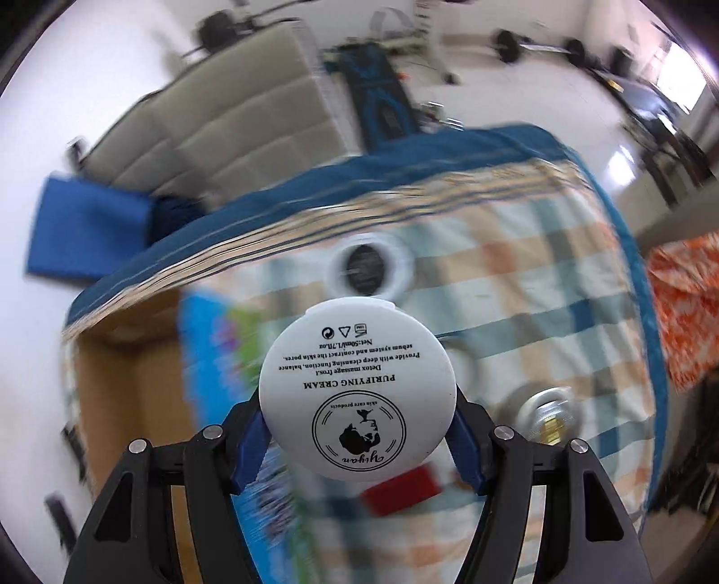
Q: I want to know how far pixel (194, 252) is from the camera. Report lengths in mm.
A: Maybe 322 mm.
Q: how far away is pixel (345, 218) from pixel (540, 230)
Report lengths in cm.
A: 20.3 cm or so.
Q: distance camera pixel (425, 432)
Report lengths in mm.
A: Its depth is about 89 mm.
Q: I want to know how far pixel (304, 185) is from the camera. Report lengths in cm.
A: That's 30.1 cm.
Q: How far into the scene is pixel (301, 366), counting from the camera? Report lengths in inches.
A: I'd estimate 3.6 in.
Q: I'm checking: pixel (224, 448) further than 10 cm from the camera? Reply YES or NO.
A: NO
